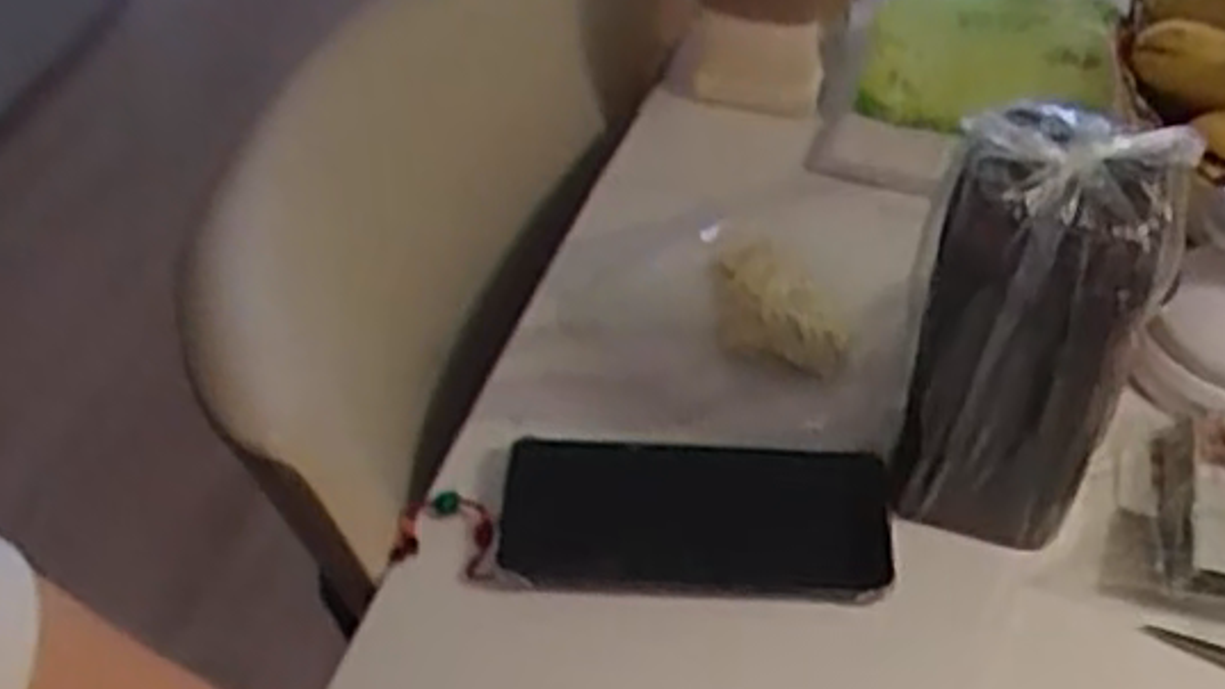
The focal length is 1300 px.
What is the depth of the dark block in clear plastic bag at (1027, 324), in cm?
49.7
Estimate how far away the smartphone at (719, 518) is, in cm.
55.6
